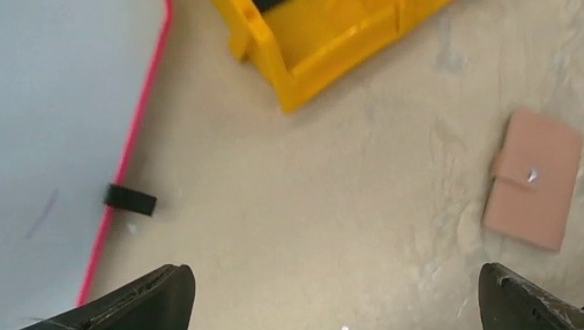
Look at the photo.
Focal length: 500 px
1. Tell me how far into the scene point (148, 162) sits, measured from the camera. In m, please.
About 0.348 m
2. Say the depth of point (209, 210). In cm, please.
About 35.2 cm
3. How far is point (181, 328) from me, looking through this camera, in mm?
About 142 mm
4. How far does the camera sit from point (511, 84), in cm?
About 41.0 cm
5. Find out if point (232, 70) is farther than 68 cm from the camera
No
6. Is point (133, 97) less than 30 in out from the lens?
Yes
